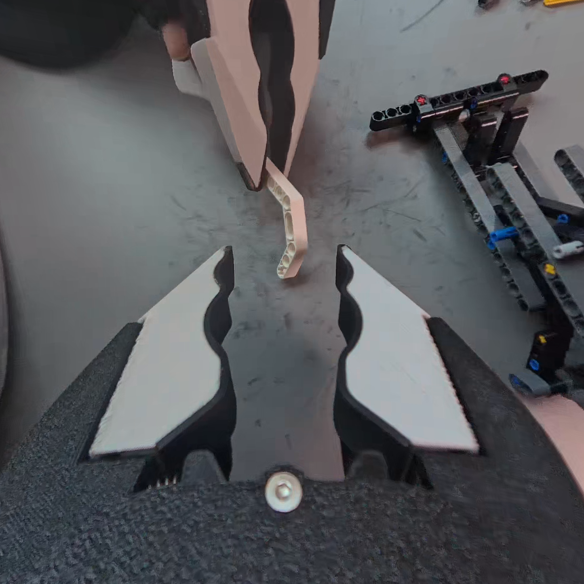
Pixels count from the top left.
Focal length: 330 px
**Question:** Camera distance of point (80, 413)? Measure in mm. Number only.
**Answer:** 68

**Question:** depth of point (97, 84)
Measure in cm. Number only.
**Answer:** 20.8

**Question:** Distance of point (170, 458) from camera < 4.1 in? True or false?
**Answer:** true

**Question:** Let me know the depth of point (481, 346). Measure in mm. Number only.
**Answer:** 167

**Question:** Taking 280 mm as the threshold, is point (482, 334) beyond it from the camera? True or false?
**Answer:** false

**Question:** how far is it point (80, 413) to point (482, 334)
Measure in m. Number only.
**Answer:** 0.173

